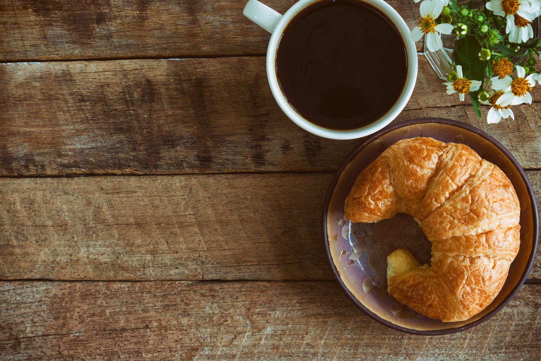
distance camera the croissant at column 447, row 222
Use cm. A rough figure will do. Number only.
38
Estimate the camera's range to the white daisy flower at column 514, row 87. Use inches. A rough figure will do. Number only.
14
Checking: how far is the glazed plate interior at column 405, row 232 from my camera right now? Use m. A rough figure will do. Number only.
0.42
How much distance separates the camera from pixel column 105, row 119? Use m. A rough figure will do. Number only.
0.45
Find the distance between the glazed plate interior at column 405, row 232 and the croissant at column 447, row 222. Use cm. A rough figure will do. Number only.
5
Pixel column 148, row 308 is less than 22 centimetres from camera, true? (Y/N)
N
